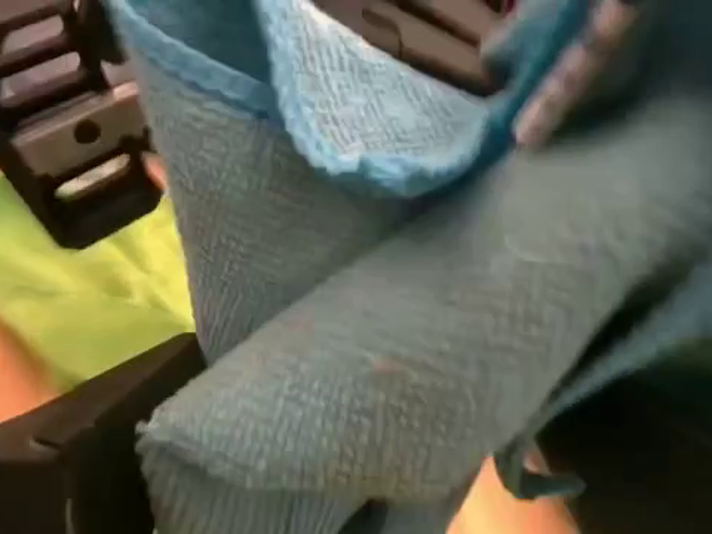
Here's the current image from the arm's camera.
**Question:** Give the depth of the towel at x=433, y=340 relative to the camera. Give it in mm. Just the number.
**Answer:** 62

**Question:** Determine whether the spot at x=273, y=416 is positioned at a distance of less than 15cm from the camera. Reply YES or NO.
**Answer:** YES

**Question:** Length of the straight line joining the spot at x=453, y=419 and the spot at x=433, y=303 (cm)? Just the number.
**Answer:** 1.5

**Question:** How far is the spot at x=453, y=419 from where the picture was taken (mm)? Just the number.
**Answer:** 64

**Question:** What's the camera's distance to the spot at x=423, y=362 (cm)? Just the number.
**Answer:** 6.2

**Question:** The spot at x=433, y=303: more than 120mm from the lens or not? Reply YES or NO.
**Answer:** NO

